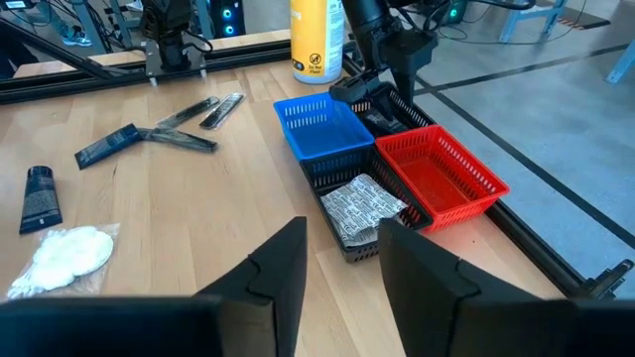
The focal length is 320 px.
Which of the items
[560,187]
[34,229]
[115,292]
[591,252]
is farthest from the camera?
[560,187]

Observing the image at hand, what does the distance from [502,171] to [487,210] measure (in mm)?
1495

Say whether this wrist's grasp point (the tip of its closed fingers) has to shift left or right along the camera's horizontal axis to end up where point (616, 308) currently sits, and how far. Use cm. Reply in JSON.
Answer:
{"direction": "right", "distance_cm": 2.2}

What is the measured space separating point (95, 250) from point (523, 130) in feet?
7.41

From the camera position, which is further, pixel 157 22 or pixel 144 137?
pixel 157 22

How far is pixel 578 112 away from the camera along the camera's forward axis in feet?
6.94

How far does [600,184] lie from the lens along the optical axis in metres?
1.64

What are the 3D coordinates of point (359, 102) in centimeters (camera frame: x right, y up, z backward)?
(8.2, 13.8, -59.9)

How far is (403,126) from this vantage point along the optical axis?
55.3cm

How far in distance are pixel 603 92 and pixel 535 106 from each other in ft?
2.00

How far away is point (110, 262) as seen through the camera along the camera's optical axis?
383mm

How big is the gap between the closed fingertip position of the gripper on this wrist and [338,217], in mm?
296

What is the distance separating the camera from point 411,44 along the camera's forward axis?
41.6 cm

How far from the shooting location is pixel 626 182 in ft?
5.39

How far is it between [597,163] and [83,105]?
7.564ft

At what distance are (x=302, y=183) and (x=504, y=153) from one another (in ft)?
5.70

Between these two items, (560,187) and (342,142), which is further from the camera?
(560,187)

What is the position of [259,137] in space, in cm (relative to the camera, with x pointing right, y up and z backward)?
(-9.7, 6.9, -56.0)

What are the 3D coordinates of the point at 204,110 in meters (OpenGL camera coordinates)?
(-0.212, 0.128, -0.620)

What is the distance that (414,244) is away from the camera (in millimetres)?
83

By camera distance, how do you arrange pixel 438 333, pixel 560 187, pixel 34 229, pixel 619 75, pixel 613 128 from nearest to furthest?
pixel 438 333 → pixel 34 229 → pixel 560 187 → pixel 613 128 → pixel 619 75

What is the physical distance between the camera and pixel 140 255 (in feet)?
1.28

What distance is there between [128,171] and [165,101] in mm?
205

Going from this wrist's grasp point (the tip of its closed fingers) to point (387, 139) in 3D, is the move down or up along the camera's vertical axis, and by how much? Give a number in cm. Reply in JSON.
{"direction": "up", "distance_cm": 7.3}

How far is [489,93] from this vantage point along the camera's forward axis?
2303 millimetres

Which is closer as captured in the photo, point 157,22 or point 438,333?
point 438,333

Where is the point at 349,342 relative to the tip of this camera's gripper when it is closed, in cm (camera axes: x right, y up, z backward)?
(2.4, -14.6, -21.1)
